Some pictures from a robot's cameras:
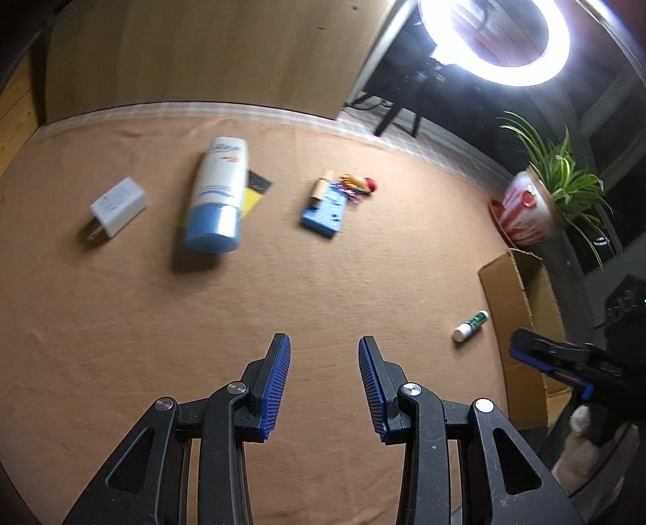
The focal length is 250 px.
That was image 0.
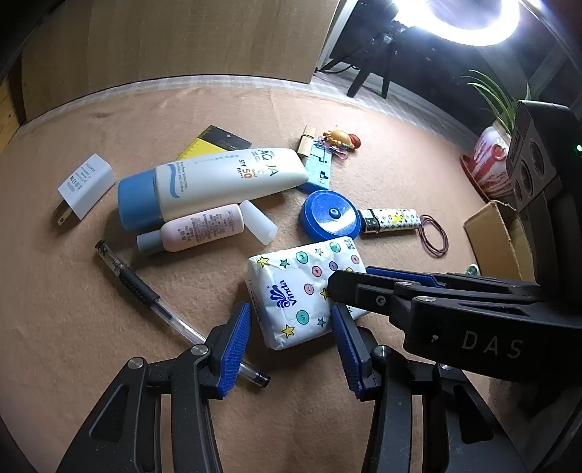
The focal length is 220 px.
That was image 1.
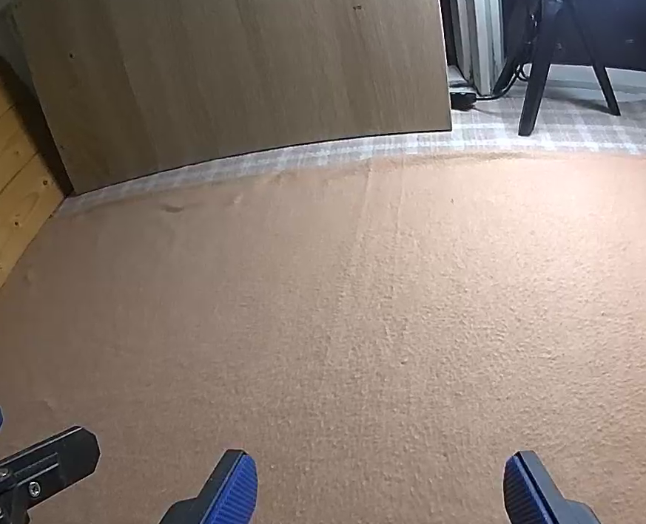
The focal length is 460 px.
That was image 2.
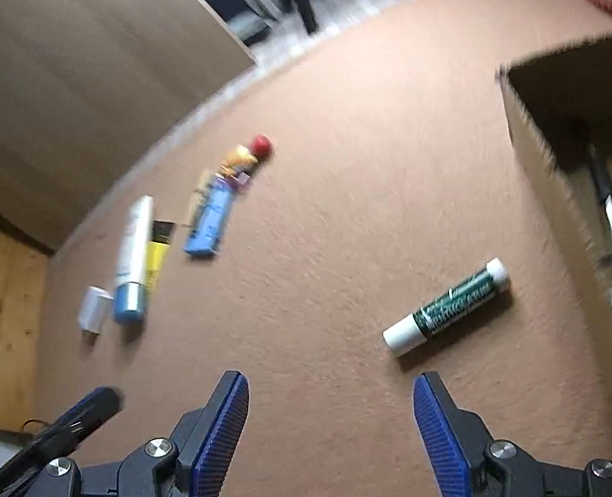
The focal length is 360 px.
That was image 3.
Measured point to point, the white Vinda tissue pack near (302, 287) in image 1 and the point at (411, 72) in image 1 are 67.9 cm apart.
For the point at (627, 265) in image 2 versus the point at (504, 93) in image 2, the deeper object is the point at (504, 93) in image 2.
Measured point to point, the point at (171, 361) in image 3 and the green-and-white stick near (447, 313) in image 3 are 23.0 cm apart.
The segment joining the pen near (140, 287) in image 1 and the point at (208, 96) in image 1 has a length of 23.8 cm.
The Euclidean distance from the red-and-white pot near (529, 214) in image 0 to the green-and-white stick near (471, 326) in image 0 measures 31.0 cm.
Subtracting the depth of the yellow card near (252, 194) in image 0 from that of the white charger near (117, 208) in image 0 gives -8.3 cm.
